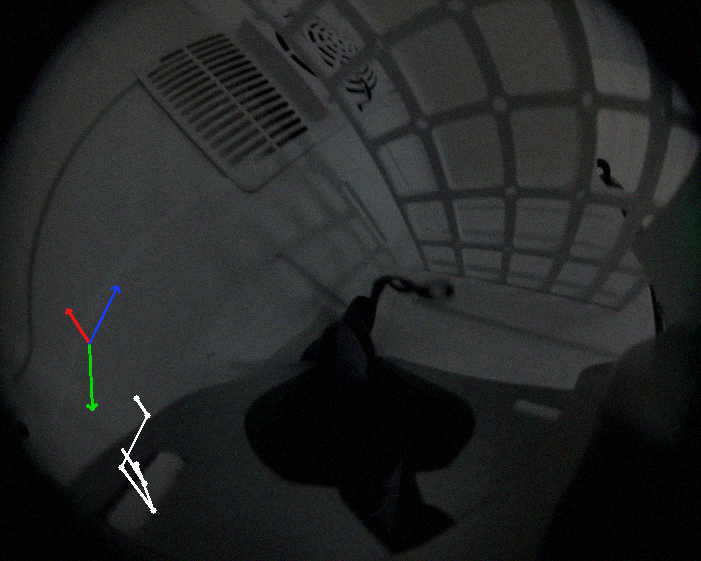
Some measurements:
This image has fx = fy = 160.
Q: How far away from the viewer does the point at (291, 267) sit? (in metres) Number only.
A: 0.072
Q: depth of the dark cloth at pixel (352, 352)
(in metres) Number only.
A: 0.095
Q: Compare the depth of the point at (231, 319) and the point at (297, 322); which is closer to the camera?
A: point at (231, 319)
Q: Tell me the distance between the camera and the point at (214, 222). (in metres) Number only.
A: 0.047
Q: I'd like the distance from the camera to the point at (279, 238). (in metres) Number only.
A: 0.065
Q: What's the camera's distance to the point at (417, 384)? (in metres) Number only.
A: 0.069
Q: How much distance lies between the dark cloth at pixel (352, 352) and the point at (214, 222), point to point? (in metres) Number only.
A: 0.094
